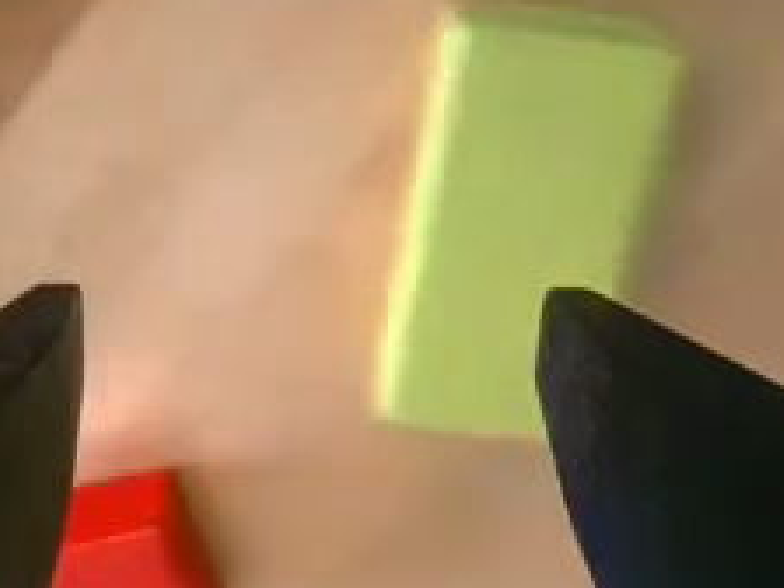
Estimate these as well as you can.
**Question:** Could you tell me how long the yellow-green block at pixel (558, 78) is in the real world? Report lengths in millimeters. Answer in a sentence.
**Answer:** Measured along its longest side, the yellow-green block at pixel (558, 78) is about 61 millimeters.

